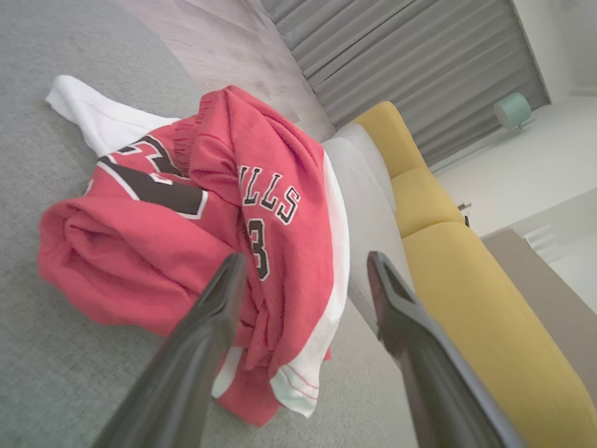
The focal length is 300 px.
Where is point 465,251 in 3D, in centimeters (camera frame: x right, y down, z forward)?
(71.5, 11.8, 127.5)

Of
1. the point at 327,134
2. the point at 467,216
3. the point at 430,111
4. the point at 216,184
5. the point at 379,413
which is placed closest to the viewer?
the point at 216,184

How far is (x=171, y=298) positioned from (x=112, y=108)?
0.15 metres

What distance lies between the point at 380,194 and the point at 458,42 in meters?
2.64

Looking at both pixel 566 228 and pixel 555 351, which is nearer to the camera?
pixel 555 351

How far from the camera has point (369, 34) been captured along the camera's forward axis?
312.5 centimetres

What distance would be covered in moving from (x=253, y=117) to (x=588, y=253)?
2.14 meters

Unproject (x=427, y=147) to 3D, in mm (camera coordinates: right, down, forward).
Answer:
(1453, -865, 3417)

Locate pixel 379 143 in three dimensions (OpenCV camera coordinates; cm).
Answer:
(71.5, -71.3, 271.0)

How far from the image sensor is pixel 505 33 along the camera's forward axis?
289.9cm

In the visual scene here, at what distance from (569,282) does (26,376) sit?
2.06 meters

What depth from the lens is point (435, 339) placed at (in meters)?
0.07

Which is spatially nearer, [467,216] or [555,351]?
[555,351]

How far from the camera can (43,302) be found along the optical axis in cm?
12.9

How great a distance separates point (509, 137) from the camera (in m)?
2.89

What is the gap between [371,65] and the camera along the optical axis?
322.7 cm

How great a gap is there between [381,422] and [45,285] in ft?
1.11

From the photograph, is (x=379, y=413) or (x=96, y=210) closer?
(x=96, y=210)

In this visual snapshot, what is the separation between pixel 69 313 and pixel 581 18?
385.6 cm

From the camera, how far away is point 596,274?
1.44 m

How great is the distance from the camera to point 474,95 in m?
3.14

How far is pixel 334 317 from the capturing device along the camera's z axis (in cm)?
16.5

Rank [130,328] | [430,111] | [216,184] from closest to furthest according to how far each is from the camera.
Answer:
[130,328], [216,184], [430,111]
